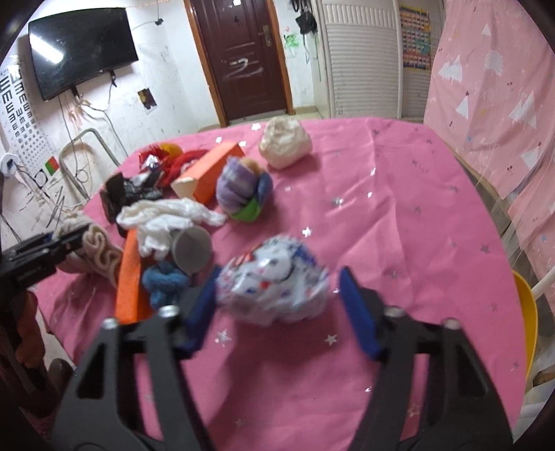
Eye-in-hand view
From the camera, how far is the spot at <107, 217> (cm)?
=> 16.6 centimetres.
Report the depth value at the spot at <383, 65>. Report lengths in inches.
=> 54.2 inches from the camera.
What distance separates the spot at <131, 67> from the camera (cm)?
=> Roughly 102.3 centimetres.
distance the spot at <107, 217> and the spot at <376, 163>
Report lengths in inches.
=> Around 11.3 inches, point to point.
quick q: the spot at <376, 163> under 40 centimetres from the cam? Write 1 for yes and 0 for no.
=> 1
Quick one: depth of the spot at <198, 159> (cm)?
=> Somewhere near 23.2 centimetres.
